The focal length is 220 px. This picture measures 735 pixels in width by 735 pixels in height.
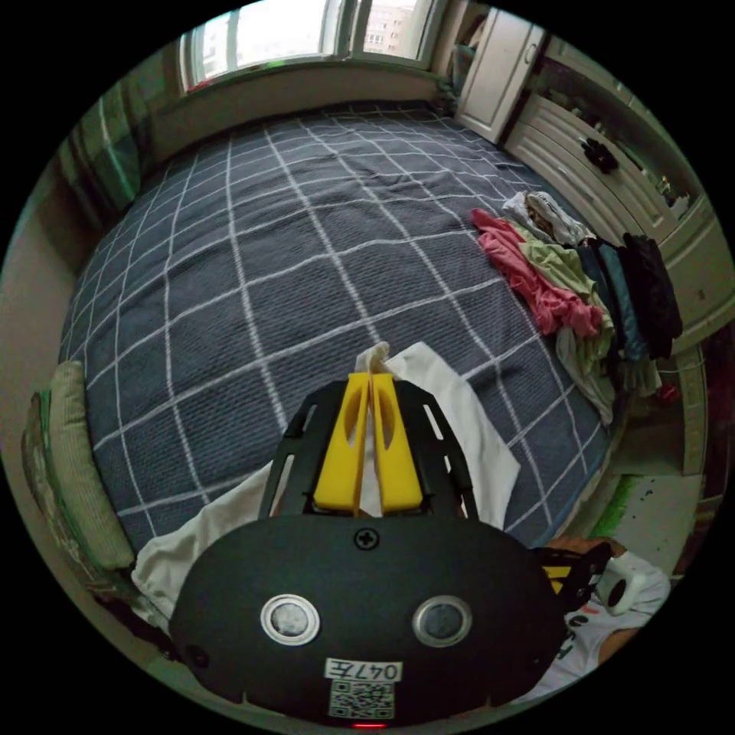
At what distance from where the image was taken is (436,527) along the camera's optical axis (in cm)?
4.9

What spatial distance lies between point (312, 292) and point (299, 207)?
272mm

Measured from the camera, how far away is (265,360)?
0.327 meters

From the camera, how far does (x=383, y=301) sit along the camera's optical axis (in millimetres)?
388

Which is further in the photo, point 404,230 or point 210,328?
point 404,230

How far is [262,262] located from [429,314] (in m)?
0.352

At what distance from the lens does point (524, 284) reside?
42.0 centimetres

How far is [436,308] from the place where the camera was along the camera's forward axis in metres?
0.402

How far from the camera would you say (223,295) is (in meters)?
0.346

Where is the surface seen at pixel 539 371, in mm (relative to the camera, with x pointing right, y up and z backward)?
(391, 6, -408)

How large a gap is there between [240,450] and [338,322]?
0.862 ft

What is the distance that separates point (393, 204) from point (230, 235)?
42.6 cm

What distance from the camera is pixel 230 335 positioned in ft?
1.073

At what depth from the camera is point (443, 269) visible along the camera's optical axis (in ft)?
1.428

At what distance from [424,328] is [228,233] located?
1.655 ft

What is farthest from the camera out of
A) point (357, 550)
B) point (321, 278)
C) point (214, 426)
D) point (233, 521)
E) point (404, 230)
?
point (404, 230)

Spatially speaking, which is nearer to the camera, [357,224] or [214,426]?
[214,426]

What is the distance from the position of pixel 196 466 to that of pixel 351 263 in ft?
1.540

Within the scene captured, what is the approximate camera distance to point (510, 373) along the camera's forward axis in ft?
1.279

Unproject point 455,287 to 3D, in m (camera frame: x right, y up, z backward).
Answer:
(0.185, 0.188, -0.425)

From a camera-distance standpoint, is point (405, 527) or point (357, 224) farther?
point (357, 224)

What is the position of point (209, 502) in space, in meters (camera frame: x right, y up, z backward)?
(-0.264, -0.211, -0.258)

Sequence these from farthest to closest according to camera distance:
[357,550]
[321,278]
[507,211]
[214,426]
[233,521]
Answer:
[507,211], [321,278], [214,426], [233,521], [357,550]
